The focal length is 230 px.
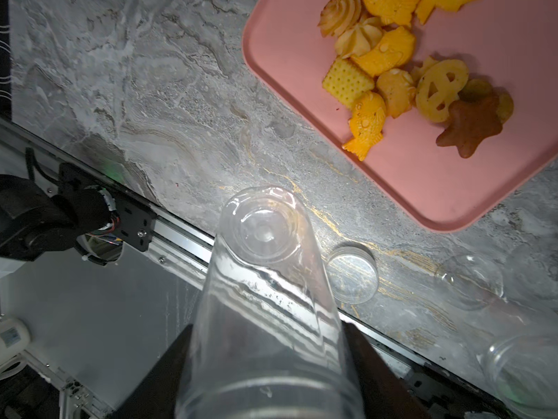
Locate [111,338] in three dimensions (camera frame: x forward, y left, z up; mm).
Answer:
(467, 341, -244)

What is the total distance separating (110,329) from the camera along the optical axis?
46.2 cm

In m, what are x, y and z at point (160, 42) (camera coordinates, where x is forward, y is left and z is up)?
(0.296, 0.155, 0.203)

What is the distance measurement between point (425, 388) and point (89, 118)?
595 millimetres

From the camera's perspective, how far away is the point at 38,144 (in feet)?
1.292

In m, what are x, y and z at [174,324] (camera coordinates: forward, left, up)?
(0.406, 0.183, -0.187)

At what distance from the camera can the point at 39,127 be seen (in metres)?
0.393

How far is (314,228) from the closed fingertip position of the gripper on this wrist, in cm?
21.1

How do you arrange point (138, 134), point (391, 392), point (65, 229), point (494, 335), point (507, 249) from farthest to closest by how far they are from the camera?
point (138, 134)
point (65, 229)
point (494, 335)
point (507, 249)
point (391, 392)

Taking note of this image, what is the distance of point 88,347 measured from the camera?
498 mm

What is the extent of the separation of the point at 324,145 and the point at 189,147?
0.186 meters

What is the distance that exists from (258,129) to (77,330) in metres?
0.570

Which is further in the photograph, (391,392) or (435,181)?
(435,181)

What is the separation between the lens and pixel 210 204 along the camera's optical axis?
0.335 meters

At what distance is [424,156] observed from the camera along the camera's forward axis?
247 mm

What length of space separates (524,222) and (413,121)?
0.142 m

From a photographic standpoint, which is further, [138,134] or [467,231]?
[138,134]

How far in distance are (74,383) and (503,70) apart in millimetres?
911

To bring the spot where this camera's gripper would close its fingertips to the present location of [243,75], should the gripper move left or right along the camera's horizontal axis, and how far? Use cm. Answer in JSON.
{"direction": "left", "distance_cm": 4.1}

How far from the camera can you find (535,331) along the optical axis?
26.0cm

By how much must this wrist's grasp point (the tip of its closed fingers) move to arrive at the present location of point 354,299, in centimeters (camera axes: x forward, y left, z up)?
(21.2, -10.0, -6.0)

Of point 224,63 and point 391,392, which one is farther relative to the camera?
point 224,63

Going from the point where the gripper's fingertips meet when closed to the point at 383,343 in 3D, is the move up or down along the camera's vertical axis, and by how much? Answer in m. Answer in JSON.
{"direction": "down", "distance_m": 0.114}

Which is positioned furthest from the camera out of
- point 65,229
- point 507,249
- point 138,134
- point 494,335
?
point 138,134

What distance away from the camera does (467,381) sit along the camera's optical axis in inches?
11.54

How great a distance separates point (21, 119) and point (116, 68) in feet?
0.807

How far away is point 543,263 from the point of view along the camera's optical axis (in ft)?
0.801
